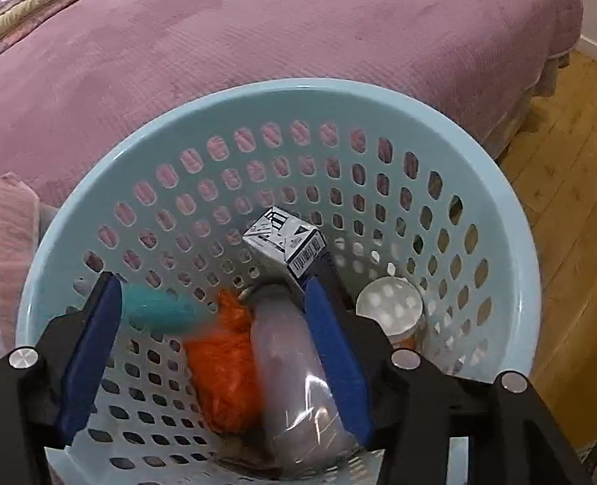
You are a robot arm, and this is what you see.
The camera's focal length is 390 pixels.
distance from camera to the lidded cup located at x=390, y=306 = 29.7 centimetres
the light blue perforated basket located at x=281, y=92 camera depth = 23.5 centimetres
sensor-to-white carton located at x=284, y=242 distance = 29.1 centimetres
the orange bag located at x=224, y=366 camera distance = 30.7 centimetres
depth to the point at x=346, y=139 = 25.1 centimetres
distance between the lidded cup located at x=390, y=306 and the orange bag located at x=224, y=366 = 13.8 centimetres
